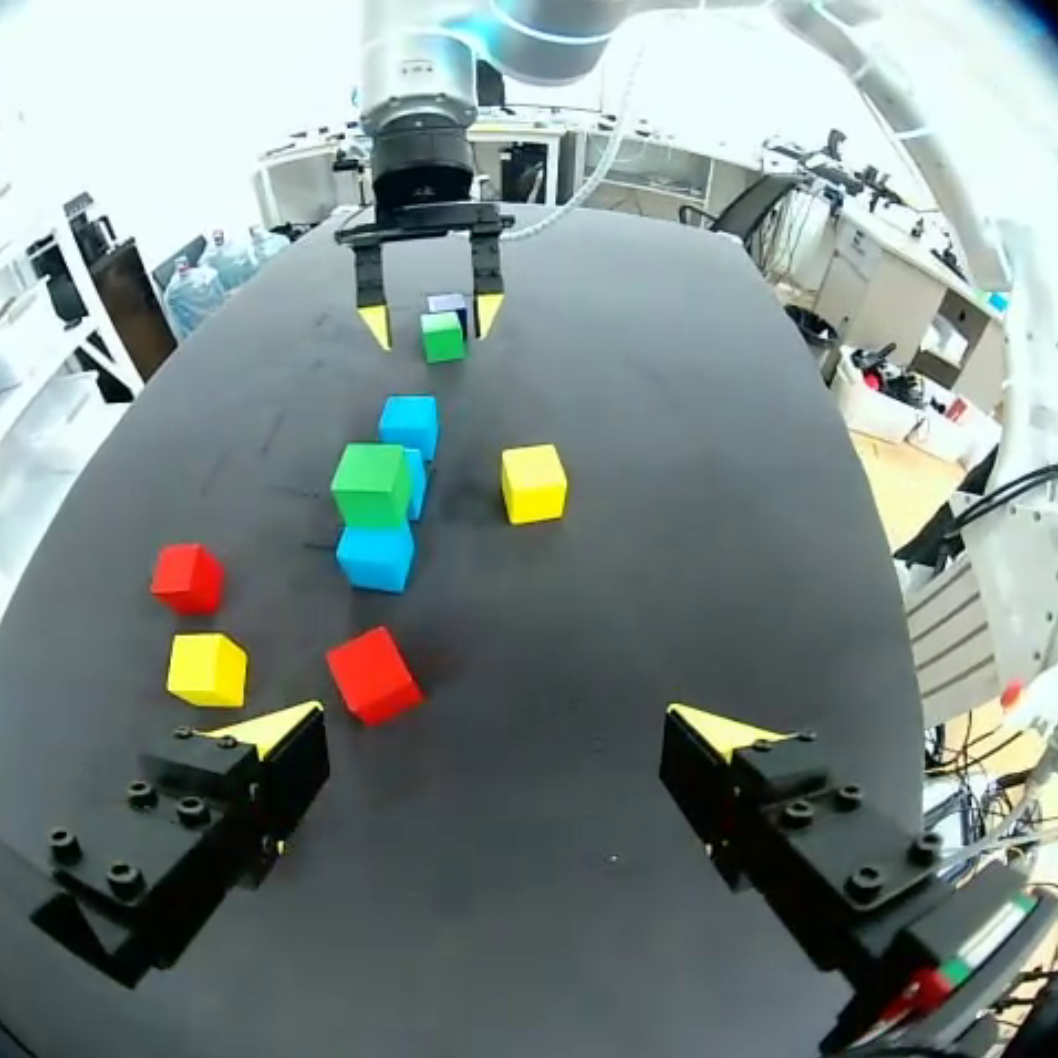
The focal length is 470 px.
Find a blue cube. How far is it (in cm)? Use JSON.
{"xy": [375, 554], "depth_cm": 21.9}
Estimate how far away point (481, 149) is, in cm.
199.8
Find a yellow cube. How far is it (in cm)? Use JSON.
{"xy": [532, 474], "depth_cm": 24.6}
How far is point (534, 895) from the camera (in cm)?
15.9
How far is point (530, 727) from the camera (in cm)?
20.3
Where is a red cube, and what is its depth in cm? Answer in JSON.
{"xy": [375, 685], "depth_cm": 18.6}
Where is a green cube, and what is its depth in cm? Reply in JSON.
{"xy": [370, 485], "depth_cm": 20.6}
